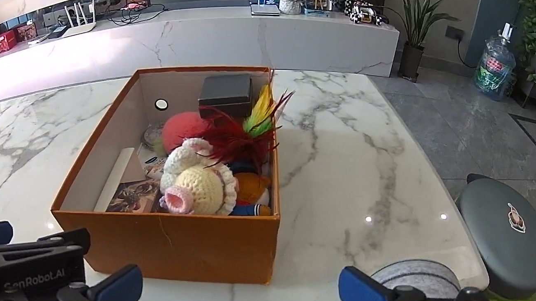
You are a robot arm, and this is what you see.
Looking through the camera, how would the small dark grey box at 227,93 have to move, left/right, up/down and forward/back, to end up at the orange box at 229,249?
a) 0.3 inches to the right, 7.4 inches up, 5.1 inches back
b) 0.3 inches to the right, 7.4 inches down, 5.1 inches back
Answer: b
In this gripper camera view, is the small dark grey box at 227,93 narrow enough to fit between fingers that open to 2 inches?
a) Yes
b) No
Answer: b
